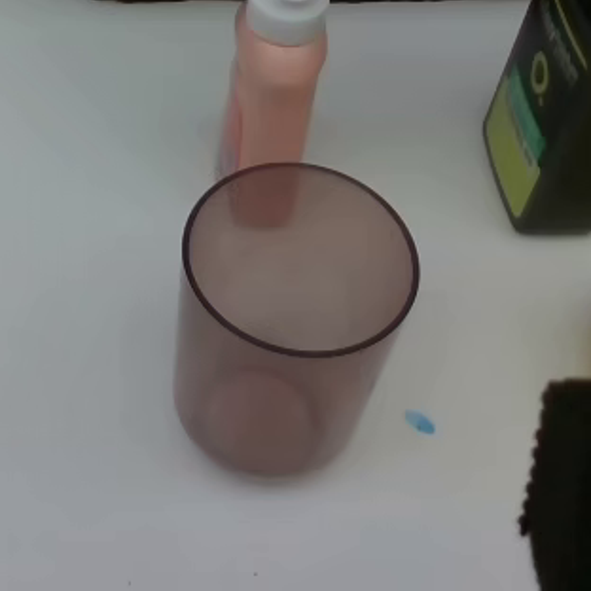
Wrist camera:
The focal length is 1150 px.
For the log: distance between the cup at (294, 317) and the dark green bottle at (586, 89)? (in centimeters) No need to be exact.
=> 13 centimeters
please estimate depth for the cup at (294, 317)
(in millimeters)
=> 374 millimeters
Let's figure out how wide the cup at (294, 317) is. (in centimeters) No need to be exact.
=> 6 centimeters
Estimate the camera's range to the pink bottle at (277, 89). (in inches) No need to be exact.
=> 16 inches
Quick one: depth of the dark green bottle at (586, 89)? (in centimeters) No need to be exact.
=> 40 centimeters
